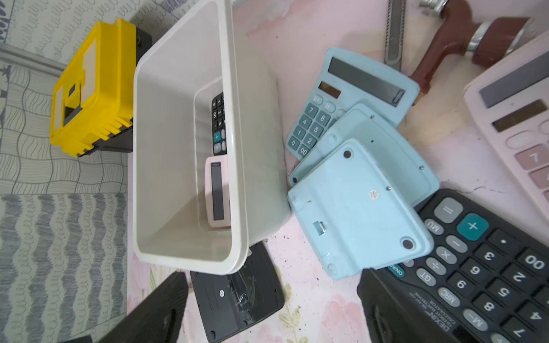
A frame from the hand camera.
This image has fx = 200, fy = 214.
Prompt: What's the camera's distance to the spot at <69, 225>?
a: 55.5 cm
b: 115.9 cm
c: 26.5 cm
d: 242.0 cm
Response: a

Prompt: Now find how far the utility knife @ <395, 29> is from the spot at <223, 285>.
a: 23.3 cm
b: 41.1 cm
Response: b

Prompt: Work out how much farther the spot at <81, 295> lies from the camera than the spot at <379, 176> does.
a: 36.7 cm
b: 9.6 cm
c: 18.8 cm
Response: a

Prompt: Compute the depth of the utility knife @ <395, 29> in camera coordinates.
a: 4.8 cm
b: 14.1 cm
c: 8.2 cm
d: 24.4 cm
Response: d

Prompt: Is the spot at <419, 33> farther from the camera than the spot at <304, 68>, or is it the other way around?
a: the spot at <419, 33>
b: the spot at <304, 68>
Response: b

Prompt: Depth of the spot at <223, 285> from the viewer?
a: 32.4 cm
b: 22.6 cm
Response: a

